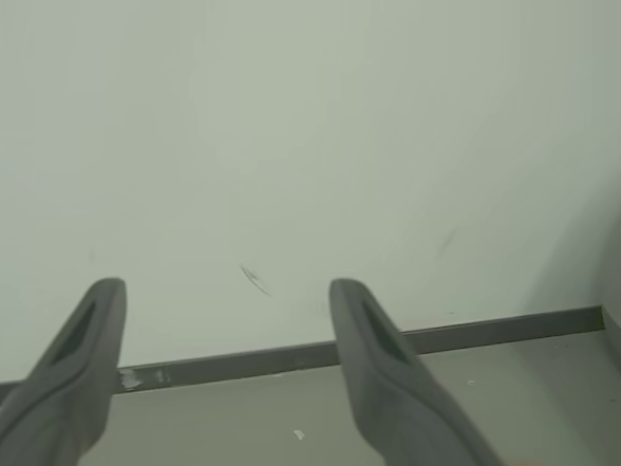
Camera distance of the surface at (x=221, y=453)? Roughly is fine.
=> Depth: 25 in.
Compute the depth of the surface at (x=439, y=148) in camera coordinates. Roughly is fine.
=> That's 24 in.
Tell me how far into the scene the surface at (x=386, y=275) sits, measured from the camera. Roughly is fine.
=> 28 in.
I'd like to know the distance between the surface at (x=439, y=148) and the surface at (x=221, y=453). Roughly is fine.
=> I get 18 in.
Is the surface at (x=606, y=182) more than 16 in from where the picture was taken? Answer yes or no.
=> Yes.
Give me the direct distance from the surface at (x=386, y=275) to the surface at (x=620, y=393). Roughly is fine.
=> approx 13 in
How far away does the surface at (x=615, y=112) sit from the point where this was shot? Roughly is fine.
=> That's 25 in.
